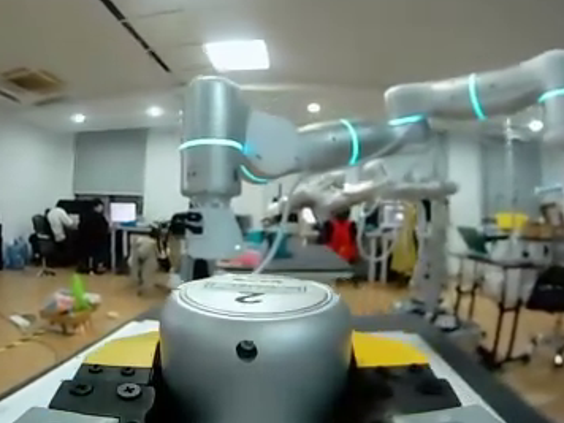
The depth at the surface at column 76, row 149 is 4.8 m.
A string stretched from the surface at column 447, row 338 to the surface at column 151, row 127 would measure 5.2 m.
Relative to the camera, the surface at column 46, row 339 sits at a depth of 1.9 m.
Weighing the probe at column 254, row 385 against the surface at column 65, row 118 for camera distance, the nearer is the probe at column 254, row 385.
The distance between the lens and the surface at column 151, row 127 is 4.9 m.
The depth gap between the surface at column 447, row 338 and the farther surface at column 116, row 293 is 2.9 m.
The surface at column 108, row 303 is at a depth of 3.1 m.
